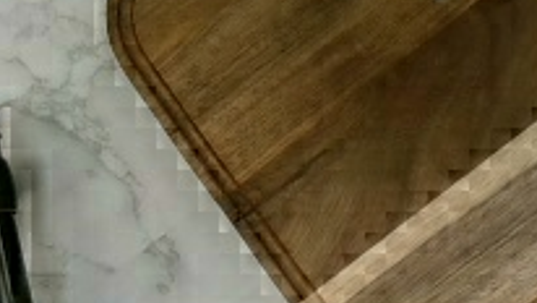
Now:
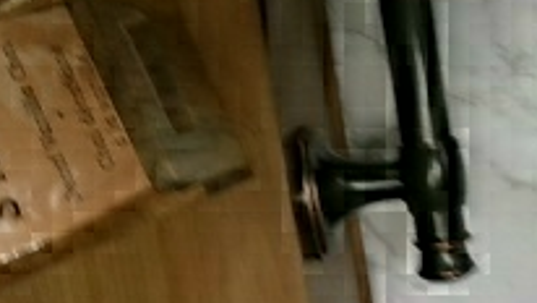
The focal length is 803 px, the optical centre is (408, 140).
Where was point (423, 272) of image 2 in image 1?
out of view
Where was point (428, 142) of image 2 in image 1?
out of view
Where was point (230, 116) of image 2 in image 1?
out of view
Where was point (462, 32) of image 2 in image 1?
out of view
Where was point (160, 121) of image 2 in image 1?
out of view
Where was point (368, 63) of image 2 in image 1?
out of view
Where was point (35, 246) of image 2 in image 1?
out of view
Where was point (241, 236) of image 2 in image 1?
out of view
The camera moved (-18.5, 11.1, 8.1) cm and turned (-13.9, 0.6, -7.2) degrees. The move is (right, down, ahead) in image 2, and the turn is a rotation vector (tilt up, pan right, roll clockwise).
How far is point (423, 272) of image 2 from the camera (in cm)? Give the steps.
Same point in image 1: out of view, so can't triangulate
Estimated depth ≈ 33.0 cm
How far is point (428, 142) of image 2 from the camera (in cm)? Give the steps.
Same point in image 1: out of view, so can't triangulate
Estimated depth ≈ 31.8 cm
